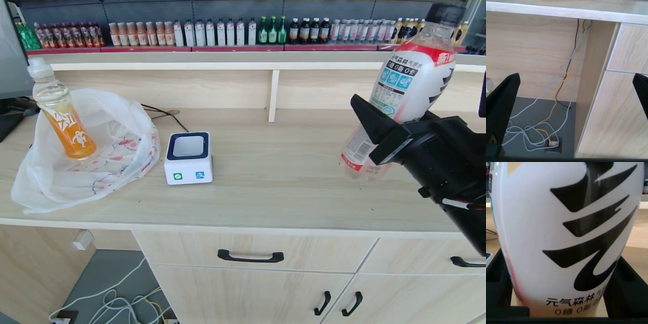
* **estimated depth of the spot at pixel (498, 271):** 3.2in
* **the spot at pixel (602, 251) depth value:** 2.6in
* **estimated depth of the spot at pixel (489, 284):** 2.8in
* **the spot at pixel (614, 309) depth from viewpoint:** 3.4in
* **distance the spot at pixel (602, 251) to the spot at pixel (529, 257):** 1.3in
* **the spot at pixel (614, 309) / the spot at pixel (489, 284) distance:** 2.7in
